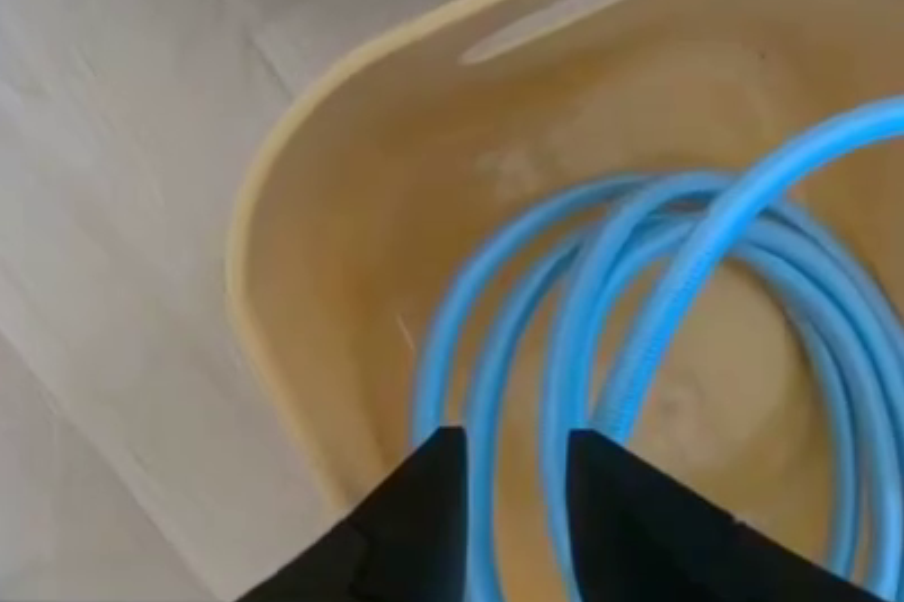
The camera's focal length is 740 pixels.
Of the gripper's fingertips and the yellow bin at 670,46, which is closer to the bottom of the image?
The gripper's fingertips are closer to the bottom edge than the yellow bin at 670,46.
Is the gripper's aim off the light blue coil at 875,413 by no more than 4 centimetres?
nope
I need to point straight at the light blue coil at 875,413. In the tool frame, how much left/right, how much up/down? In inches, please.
Shift 4 inches right and 1 inch down.
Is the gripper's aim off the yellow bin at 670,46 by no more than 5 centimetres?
nope
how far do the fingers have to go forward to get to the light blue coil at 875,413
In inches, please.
Roughly 3 inches ahead of the tips.
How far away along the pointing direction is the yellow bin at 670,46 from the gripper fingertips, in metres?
0.09 metres ahead.
